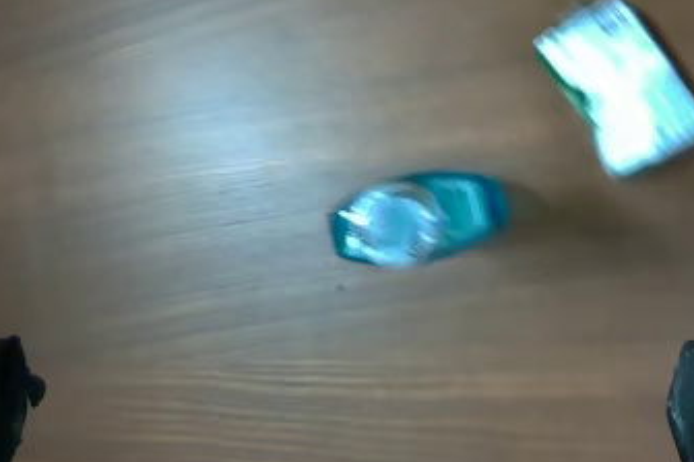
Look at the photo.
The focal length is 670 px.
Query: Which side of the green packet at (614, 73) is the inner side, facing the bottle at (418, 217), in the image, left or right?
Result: Left
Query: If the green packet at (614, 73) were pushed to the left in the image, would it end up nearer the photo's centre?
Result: Yes
